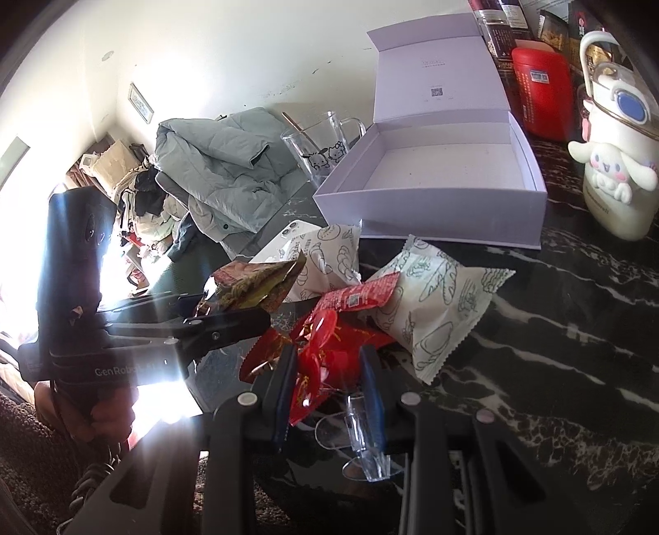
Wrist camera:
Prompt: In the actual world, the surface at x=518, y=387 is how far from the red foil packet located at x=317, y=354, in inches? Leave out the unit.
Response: 5.2

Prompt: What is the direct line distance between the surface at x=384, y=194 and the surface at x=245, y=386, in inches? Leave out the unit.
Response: 8.6

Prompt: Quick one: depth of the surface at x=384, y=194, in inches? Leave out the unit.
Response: 8.2

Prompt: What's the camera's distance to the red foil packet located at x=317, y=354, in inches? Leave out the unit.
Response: 4.4

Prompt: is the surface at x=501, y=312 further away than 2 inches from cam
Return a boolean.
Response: True

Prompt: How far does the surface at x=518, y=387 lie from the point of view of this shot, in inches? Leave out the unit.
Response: 4.7

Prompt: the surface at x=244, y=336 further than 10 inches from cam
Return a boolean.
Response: False

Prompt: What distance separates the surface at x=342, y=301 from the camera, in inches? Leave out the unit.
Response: 7.2

